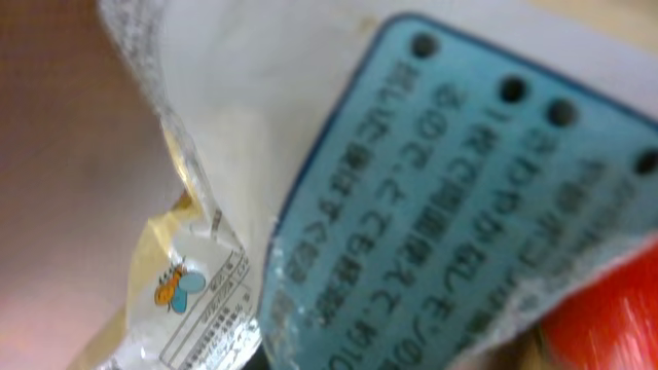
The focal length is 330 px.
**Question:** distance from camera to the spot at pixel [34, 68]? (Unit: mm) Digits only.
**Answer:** 165

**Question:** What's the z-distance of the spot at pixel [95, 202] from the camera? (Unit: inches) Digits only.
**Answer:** 7.5

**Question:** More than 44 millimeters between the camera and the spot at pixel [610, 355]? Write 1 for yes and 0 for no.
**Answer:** 1

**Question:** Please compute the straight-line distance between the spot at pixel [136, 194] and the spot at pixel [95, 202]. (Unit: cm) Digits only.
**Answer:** 3.8

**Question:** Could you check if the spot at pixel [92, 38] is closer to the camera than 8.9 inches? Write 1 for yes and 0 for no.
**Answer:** 1

